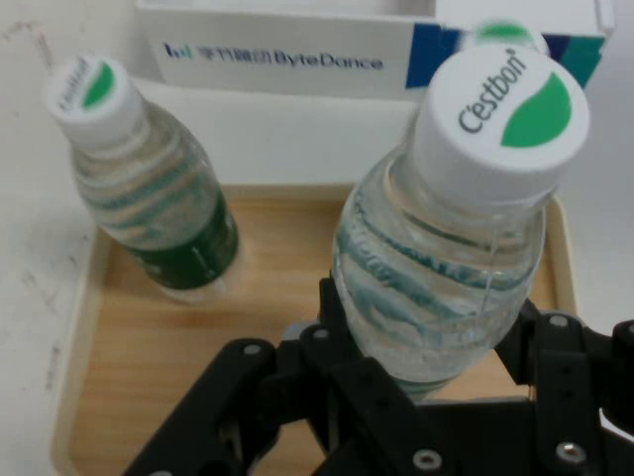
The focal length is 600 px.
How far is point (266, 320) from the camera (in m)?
0.376
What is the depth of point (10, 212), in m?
0.415
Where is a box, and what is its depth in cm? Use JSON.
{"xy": [349, 49], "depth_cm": 39.7}
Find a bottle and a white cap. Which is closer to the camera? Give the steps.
Bottle: at (149, 187), depth ≈ 25.3 cm
White cap: at (502, 124), depth ≈ 11.1 cm
Compare the depths: 11.1 < 25.3
Closer to the camera: white cap
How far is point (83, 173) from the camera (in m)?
0.243
